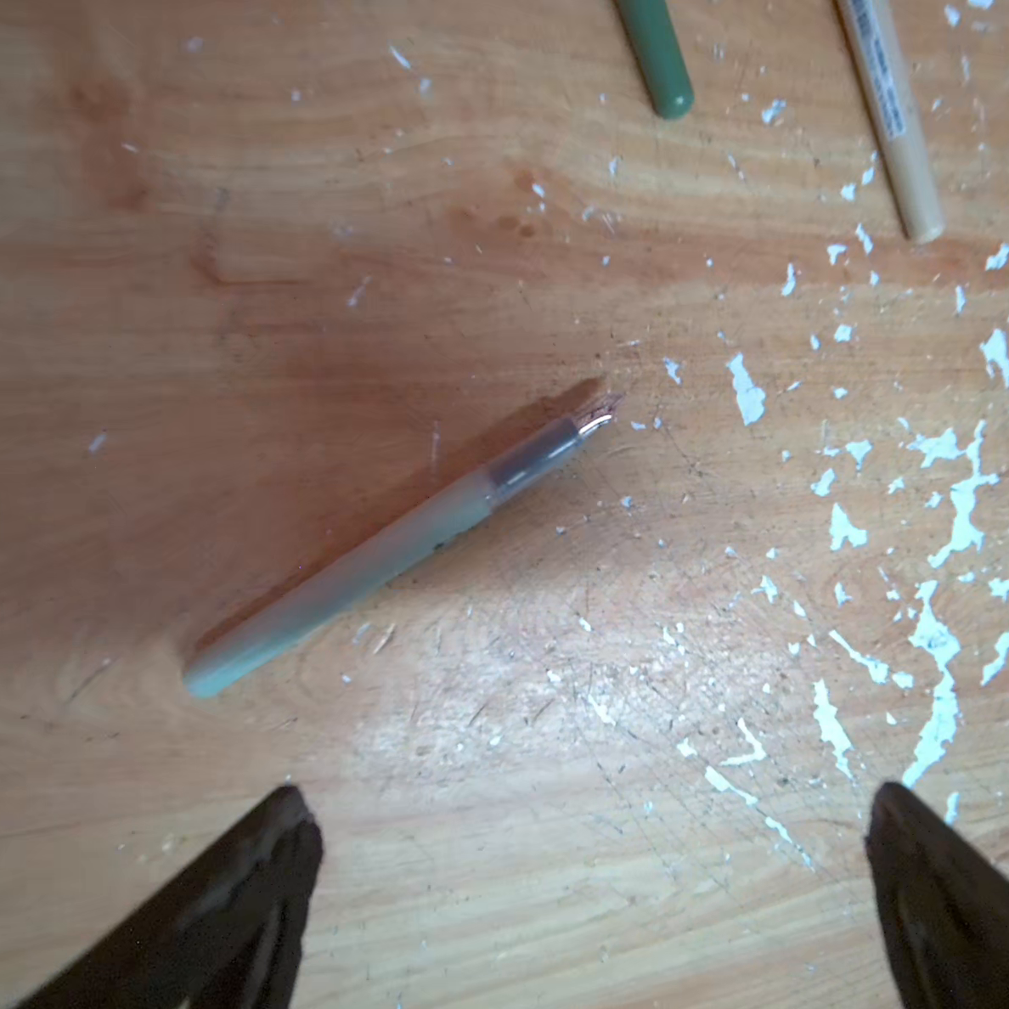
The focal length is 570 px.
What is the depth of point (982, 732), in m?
0.214
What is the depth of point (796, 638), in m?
0.187
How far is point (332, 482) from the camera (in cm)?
14.5
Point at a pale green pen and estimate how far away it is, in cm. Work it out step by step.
Pixel: (390, 544)
Edges: (186, 687), (615, 405)
Apparent span = √((615 − 186)² + (687 − 405)²) = 513 px
Physical span ≈ 12.4 cm
Distance = focal length × physical span / apparent span = 570 × 12.4 / 513 = 13.8 cm
